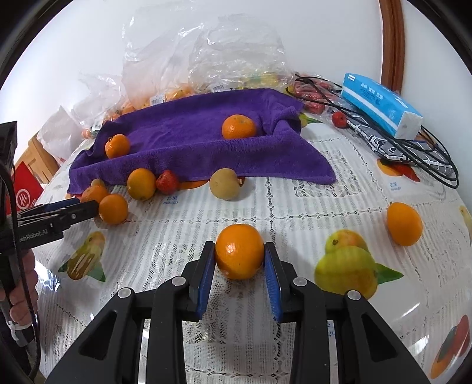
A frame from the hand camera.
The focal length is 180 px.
If the gripper always grabs whichever remaining object is closest to the camera, would it grab the yellow-green fruit at pixel x=348, y=268 earlier than the red fruit at pixel x=168, y=182?
yes
Which way does the red fruit at pixel x=168, y=182 slide in the picture if it's pulled away from the yellow-green fruit at pixel x=348, y=268, right or left?
left
If the aim is to nudge the smoother orange at pixel x=239, y=244 so it ends up nearer the red fruit at pixel x=168, y=182, should the gripper contact the smoother orange at pixel x=239, y=244 on its right or left side from the camera's perspective?
right
Scanning sideways across the image, starting from which edge, left or right, would the yellow-green fruit at pixel x=348, y=268 turn up sooner?
right
Counting pixel rows from the top of the image, which of the red fruit at pixel x=168, y=182 or the yellow-green fruit at pixel x=348, y=268 has the lower row index?
the red fruit
